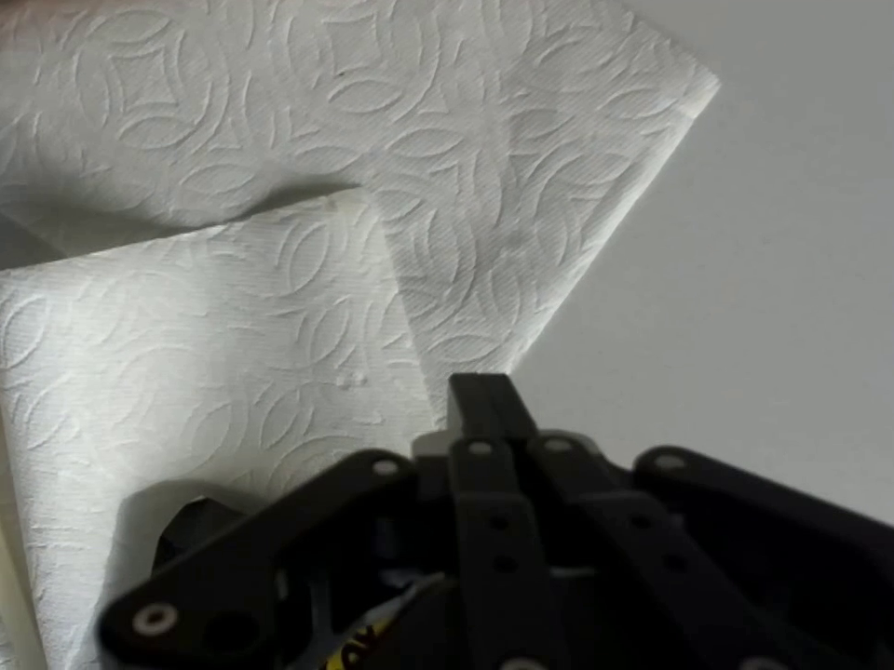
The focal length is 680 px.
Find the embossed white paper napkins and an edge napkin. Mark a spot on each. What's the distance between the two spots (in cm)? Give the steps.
Embossed white paper napkins: at (207, 343), depth ≈ 24.9 cm
Edge napkin: at (318, 131), depth ≈ 24.3 cm
Gap across the image ≈ 8.6 cm
Depth gap = 24.9 - 24.3 = 0.6 cm
Total distance = sqrt(gap across the image^2 + depth gap^2) = sqrt(8.6^2 + 0.6^2) = 8.6 cm
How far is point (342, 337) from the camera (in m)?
0.25
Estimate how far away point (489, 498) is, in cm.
10.4
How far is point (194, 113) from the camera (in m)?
0.24
